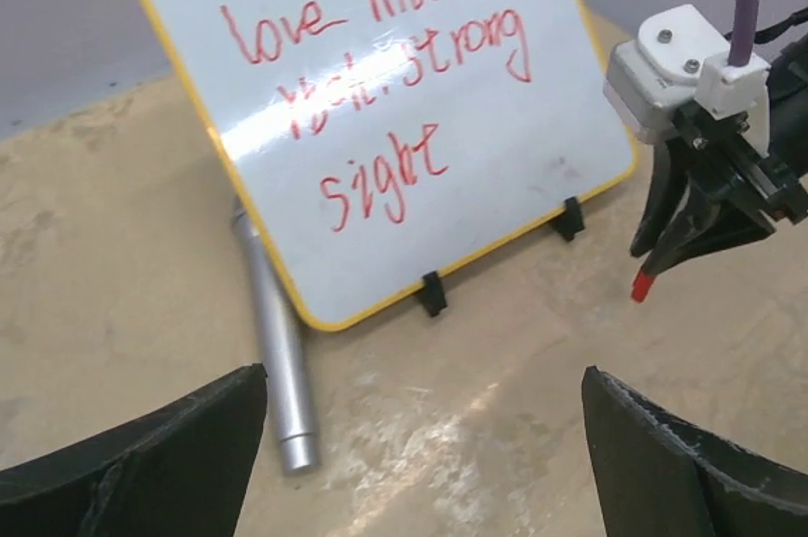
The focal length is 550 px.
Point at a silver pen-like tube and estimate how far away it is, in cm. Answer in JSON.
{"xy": [276, 348], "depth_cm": 38.5}
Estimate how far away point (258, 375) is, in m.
0.143
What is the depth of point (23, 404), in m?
0.373
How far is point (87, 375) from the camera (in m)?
0.388
